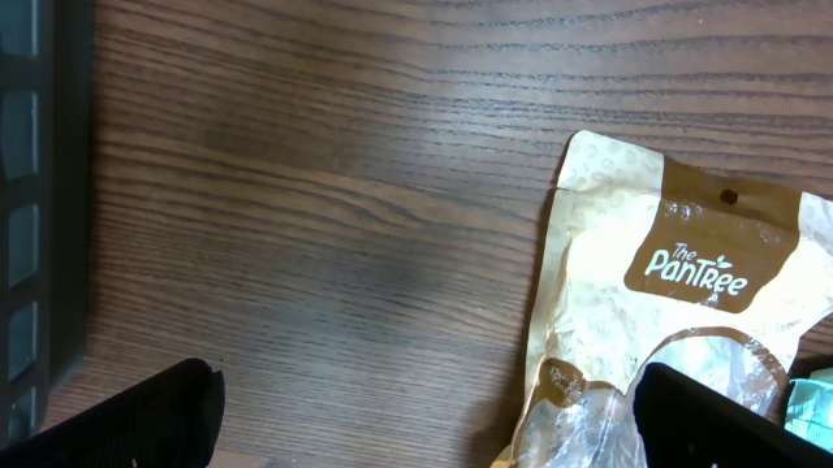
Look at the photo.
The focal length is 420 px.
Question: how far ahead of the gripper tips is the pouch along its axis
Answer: 9.2 cm

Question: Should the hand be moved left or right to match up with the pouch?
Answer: right

